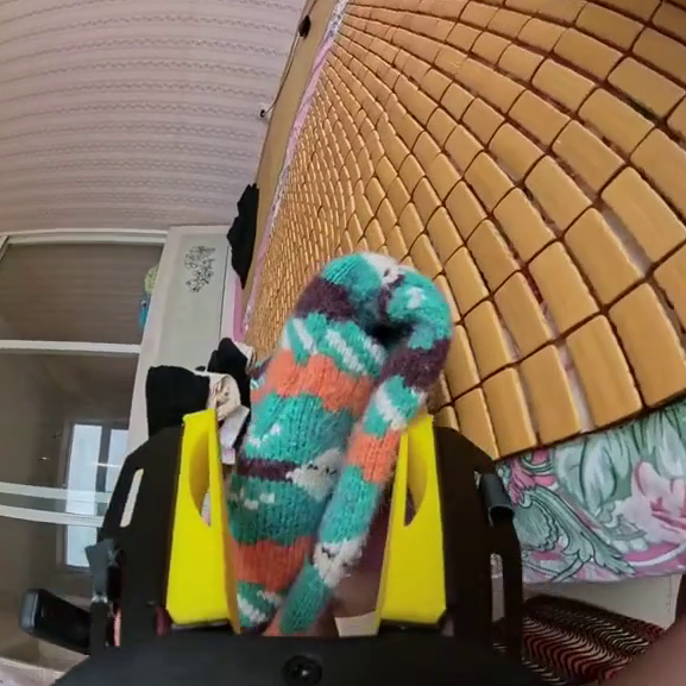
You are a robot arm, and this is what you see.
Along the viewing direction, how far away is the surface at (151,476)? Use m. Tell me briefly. About 0.075 m.
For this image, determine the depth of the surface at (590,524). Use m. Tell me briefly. It's 0.101 m away.
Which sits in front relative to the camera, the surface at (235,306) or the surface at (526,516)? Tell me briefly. That would be the surface at (526,516).
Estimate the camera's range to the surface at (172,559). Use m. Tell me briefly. Depth: 0.056 m.
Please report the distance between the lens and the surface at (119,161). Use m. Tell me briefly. About 1.496 m.
